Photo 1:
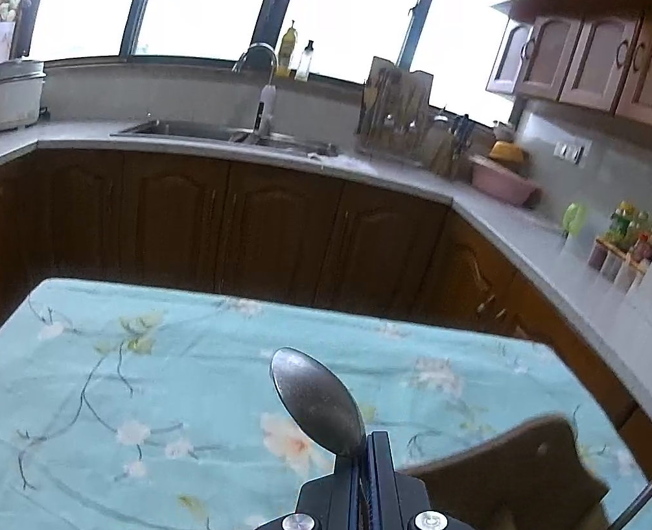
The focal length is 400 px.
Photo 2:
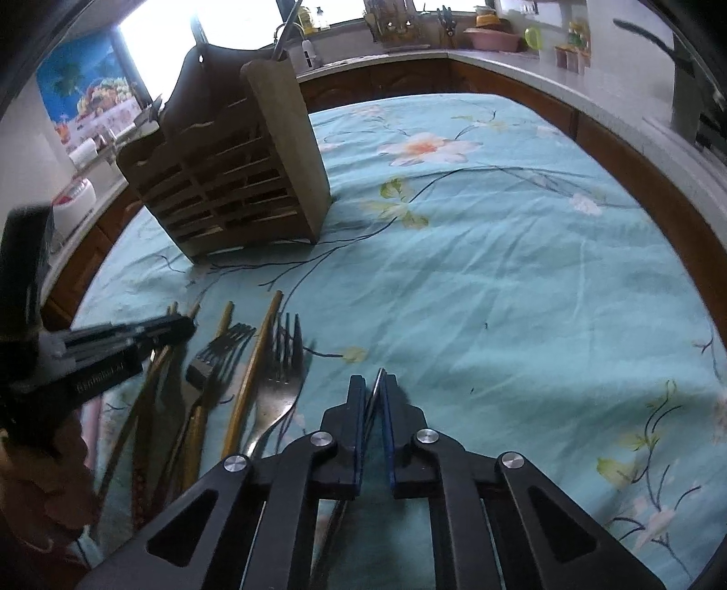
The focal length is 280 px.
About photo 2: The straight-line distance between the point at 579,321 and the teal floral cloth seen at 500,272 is six centimetres.
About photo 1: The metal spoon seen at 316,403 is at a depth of ten centimetres.
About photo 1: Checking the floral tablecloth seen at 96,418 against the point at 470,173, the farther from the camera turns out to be the point at 470,173.
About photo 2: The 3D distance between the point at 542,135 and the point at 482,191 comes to nineteen centimetres.
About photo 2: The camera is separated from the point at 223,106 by twelve centimetres.
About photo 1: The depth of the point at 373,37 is one hundred sixty-nine centimetres.
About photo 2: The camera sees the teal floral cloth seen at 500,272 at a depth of fifteen centimetres.
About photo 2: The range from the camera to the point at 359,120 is thirty-five centimetres.
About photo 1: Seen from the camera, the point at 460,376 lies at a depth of forty-one centimetres.
